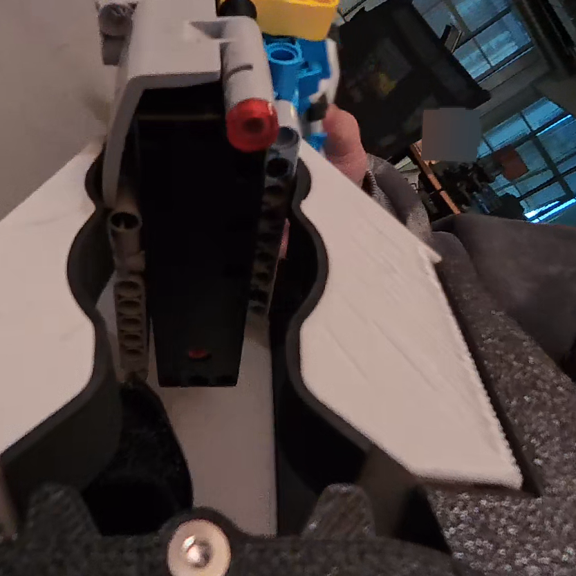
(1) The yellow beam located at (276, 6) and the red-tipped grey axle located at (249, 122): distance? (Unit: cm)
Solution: 3.4 cm
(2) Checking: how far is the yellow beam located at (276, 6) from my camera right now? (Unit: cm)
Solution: 10.2 cm
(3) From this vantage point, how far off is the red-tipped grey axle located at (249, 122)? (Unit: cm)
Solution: 8.5 cm
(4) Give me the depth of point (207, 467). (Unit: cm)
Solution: 24.6 cm
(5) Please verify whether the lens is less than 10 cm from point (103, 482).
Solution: nope
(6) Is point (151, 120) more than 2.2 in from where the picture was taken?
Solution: yep
